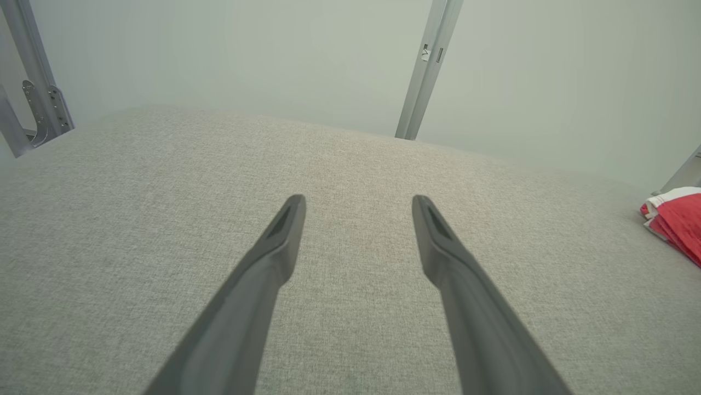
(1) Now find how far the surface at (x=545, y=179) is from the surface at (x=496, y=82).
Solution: Around 0.404 meters.
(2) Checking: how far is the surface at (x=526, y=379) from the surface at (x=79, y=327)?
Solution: Around 0.218 meters.
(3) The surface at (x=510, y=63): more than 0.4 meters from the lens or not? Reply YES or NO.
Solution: YES.
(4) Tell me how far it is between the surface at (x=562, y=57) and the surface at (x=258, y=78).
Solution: Around 0.781 meters.
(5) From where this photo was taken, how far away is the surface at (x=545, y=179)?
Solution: Around 0.427 meters.
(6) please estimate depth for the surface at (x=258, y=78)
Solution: Around 0.668 meters.
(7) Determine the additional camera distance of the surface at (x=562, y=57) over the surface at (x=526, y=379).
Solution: Around 0.625 meters.
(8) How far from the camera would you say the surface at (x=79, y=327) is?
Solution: Around 0.148 meters.
